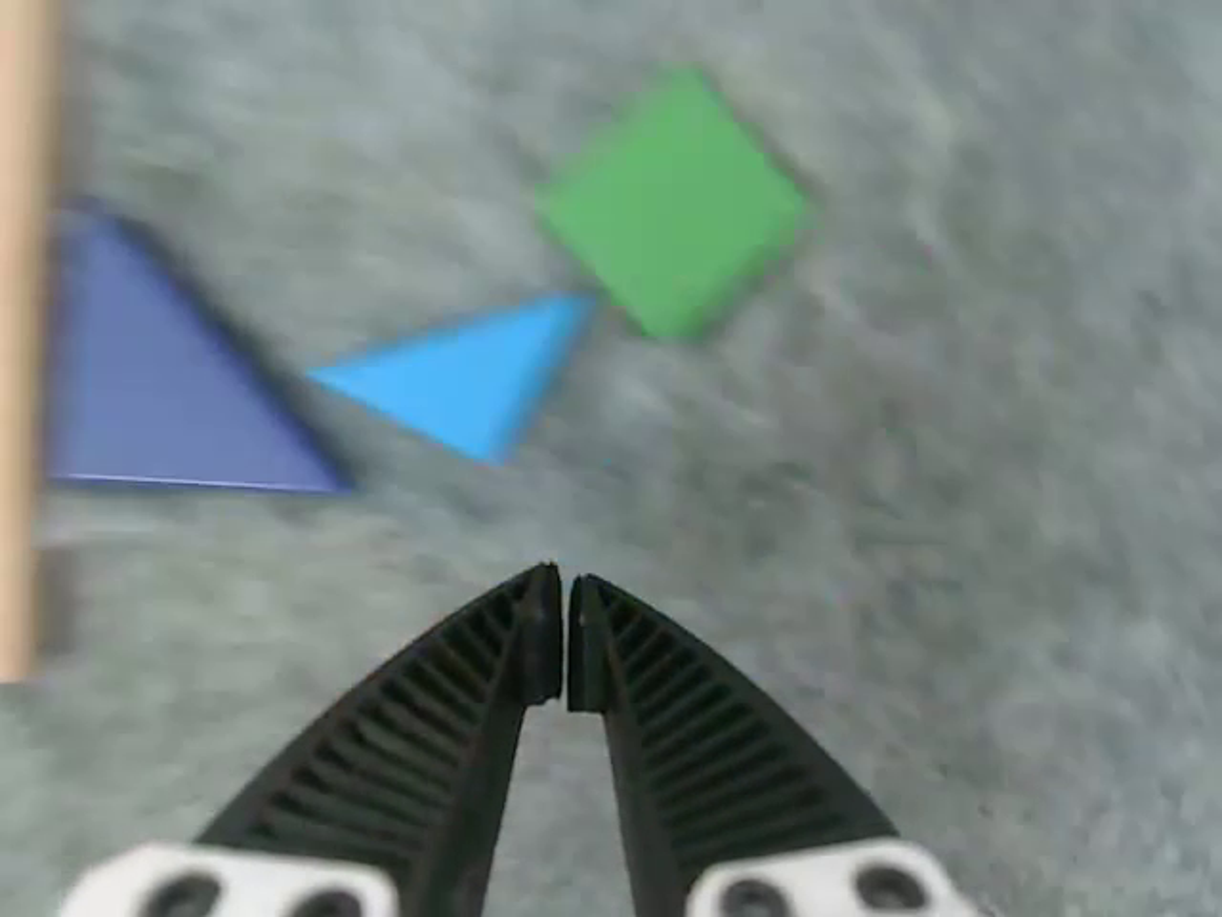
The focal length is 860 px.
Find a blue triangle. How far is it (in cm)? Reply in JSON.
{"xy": [468, 373], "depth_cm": 14.9}
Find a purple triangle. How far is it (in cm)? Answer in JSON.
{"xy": [144, 383], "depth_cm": 14.4}
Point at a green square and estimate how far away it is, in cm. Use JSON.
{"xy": [673, 201], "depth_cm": 14.9}
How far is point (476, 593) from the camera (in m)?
0.158
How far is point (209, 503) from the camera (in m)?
0.153
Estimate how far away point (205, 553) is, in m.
0.154
